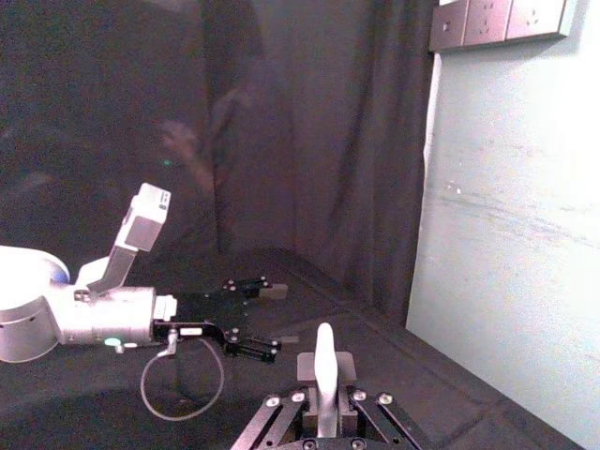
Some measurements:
depth of the spot at (339, 91) (mm):
830
estimated 3D distance, the spot at (67, 335) to the spot at (339, 91) (mm):
704
distance camera to the spot at (67, 335) (mm):
347
the spot at (54, 225) z distance from camera (mm):
722
larger camera distance the spot at (566, 211) or the spot at (69, 435):
spot at (566, 211)
